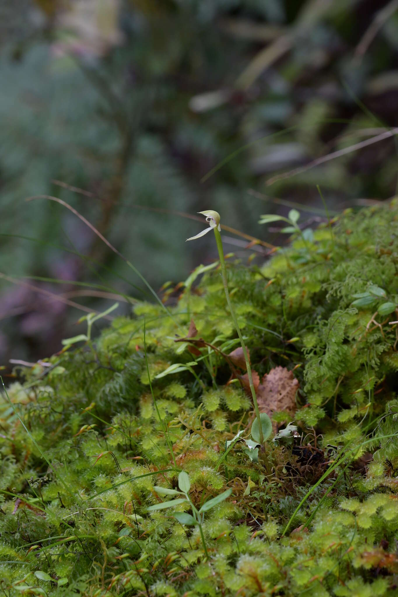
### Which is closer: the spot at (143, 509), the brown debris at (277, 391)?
the spot at (143, 509)

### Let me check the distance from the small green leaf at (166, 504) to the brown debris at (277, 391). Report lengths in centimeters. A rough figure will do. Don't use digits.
nine centimetres

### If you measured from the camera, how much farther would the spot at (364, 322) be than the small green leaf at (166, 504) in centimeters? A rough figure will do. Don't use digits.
seven centimetres

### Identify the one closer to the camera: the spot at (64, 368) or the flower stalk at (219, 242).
the flower stalk at (219, 242)

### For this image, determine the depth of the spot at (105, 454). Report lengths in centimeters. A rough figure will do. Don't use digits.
twenty-six centimetres

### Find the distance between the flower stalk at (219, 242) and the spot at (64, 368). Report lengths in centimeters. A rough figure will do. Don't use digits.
fourteen centimetres

